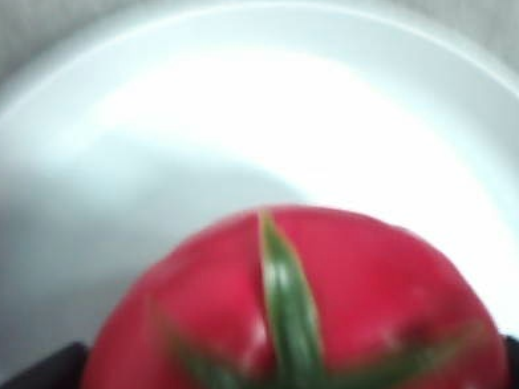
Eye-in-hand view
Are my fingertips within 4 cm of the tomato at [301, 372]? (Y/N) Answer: Y
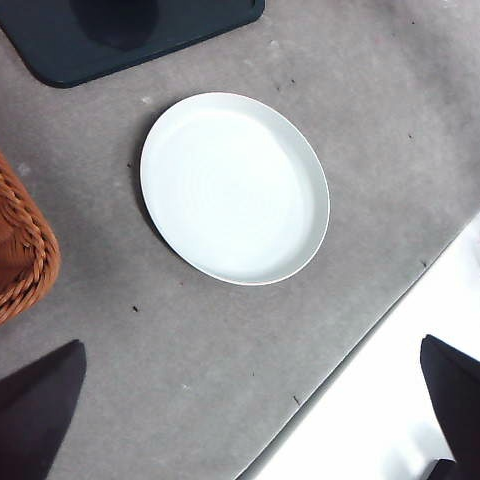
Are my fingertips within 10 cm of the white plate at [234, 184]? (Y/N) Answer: N
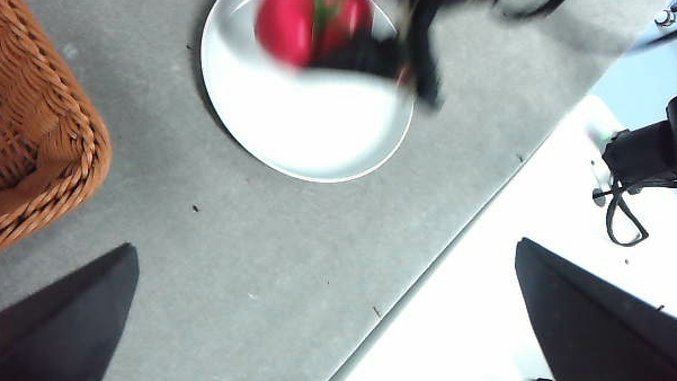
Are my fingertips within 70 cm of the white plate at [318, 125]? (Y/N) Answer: Y
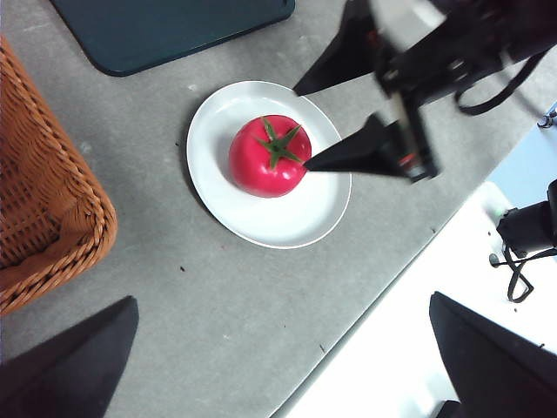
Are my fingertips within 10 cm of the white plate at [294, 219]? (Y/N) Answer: N
